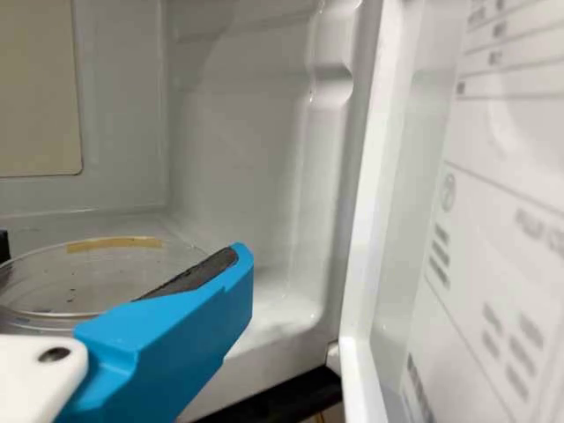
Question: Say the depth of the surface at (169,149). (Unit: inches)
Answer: 15

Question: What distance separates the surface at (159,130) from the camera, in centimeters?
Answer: 39

